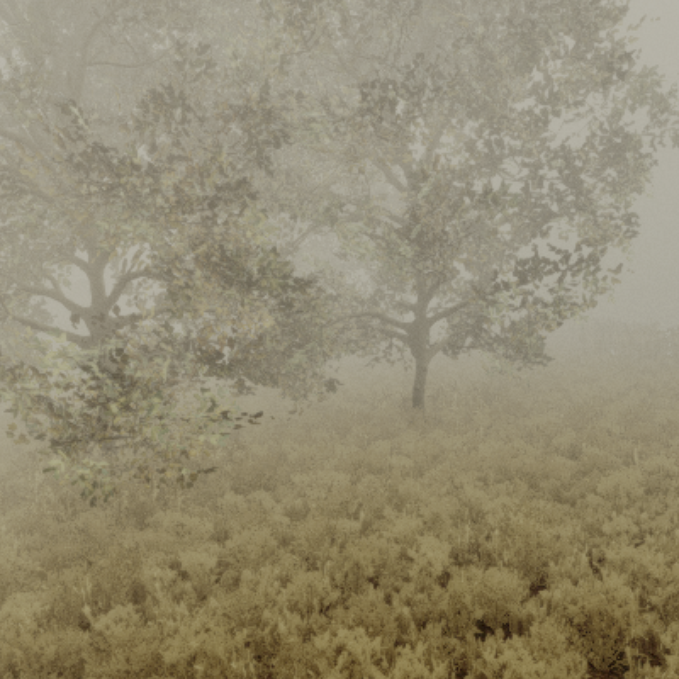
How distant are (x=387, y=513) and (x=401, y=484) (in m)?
0.86

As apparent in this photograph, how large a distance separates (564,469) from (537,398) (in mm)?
7821

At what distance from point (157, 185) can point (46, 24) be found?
4605 millimetres

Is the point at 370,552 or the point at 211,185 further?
the point at 211,185

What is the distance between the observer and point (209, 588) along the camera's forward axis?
621 cm

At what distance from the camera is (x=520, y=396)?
16.5m

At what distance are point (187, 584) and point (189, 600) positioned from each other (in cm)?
35

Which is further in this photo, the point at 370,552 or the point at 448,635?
the point at 370,552

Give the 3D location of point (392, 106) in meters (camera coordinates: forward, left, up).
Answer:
(8.44, -0.84, 3.40)

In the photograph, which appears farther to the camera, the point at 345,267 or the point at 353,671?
the point at 345,267

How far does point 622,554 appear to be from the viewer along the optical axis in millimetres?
5583

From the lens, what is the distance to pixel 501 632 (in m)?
4.71

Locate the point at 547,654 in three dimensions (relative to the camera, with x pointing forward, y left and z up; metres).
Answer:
(4.34, -1.81, -2.75)

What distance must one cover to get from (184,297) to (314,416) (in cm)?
633

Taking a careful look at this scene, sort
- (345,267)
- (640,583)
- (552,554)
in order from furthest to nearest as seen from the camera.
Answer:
(345,267), (552,554), (640,583)

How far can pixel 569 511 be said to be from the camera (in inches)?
305

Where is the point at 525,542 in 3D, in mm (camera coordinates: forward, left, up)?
(6056, -2208, -2414)

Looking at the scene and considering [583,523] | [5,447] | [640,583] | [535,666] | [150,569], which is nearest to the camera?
[535,666]

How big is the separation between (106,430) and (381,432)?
6.70 m

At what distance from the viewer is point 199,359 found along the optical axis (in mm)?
9090

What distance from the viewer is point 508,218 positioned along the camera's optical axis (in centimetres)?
1374

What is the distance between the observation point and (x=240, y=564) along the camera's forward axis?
649cm

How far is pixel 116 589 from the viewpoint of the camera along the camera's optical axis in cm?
598
